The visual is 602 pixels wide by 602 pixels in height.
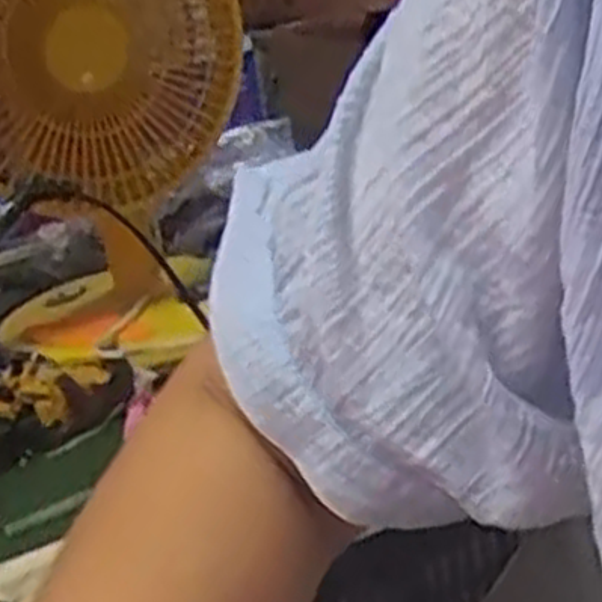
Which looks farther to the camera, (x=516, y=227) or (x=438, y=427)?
(x=438, y=427)

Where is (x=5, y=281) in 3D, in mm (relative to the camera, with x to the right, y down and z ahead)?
(-264, -17, 994)

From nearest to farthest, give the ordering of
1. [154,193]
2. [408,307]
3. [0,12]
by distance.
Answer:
[408,307] → [0,12] → [154,193]

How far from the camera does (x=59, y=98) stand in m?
0.738

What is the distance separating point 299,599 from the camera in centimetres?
37.1

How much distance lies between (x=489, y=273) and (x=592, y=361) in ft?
0.141

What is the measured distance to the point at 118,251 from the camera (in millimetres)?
877

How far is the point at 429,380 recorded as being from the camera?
32.2 centimetres

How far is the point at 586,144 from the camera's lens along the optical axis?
0.845 feet

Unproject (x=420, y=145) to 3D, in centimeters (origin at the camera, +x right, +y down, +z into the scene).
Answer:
(3.1, -4.0, 29.5)

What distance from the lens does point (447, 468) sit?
0.324 m

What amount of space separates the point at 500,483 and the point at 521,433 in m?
0.028

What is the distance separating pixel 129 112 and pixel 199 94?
0.180 ft

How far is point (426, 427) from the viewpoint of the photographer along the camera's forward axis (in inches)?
12.69

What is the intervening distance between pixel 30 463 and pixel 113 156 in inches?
8.47

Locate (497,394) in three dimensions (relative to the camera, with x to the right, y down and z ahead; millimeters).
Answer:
(53, 25, 300)

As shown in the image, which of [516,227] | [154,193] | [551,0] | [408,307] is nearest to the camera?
[551,0]

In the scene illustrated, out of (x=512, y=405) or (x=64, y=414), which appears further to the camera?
(x=64, y=414)

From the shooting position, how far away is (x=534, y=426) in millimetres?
304

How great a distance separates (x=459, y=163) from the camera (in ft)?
0.964

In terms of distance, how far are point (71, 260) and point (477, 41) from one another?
773 millimetres

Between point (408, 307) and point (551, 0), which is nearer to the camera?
point (551, 0)
